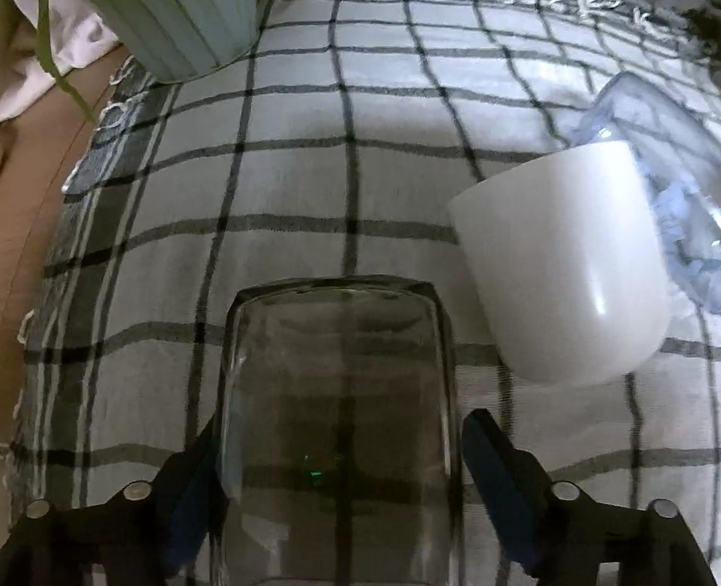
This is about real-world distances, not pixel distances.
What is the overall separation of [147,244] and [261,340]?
11.5cm

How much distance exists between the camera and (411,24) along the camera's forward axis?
0.780 feet

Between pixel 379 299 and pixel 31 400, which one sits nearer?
pixel 379 299

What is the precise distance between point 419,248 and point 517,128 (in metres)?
0.10

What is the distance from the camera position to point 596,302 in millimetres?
89

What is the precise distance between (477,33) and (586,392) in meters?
0.26

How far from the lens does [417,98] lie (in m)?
0.20

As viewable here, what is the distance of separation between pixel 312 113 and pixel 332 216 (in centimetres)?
7.5

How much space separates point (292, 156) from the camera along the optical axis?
0.605ft

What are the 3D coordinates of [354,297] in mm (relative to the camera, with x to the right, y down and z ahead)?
(-2, 1, 99)

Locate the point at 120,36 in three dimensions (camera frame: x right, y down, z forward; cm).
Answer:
(-16.7, -18.6, 18.1)

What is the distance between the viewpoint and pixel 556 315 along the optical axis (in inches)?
3.67

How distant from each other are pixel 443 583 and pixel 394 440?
0.141 feet

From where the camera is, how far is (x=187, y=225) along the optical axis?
171mm

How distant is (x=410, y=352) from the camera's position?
9.4 cm

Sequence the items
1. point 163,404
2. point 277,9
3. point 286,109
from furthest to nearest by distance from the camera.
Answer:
point 277,9
point 286,109
point 163,404

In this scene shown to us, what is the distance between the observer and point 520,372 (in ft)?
0.36

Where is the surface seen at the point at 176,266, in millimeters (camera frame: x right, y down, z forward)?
(-85, -13, 162)

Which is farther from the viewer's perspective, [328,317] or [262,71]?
[262,71]

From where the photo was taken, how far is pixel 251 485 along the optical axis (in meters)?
0.08

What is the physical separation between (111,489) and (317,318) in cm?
12.9

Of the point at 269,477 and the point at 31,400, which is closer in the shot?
the point at 269,477

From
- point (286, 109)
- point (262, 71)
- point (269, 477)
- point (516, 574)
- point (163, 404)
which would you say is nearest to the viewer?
point (269, 477)
